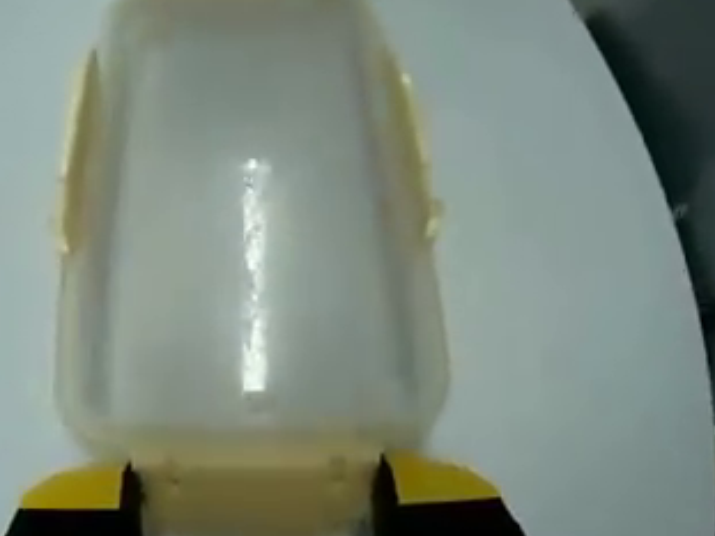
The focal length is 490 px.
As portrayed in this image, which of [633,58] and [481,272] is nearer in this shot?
[481,272]

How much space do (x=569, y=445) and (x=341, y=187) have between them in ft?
0.403

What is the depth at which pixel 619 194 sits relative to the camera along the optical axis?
202 mm

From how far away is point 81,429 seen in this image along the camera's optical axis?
12.4cm

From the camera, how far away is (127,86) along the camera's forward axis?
6.32 inches

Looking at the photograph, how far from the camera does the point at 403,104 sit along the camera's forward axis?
179 mm

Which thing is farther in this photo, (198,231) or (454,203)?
(454,203)

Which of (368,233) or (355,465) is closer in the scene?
(355,465)

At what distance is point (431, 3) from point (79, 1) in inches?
7.05

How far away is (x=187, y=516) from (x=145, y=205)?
0.096 metres

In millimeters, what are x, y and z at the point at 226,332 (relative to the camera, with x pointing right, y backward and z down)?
(-37, -135, 19)

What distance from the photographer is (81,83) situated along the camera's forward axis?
0.156 m

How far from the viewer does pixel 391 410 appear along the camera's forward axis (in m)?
0.137

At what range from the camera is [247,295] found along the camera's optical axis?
0.140m

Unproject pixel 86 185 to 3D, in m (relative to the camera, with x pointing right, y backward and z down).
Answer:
(-0.090, -0.143, -0.027)

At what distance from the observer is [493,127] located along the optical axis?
0.652 ft

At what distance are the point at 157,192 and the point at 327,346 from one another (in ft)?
0.242
